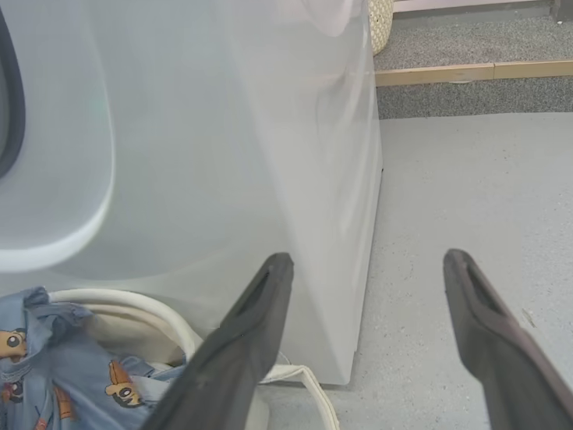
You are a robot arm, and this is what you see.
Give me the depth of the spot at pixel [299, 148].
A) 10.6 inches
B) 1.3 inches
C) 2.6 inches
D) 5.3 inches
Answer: A)
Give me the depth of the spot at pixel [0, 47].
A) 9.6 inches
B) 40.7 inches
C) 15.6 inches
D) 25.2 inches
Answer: A)
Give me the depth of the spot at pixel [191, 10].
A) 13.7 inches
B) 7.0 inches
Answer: B)
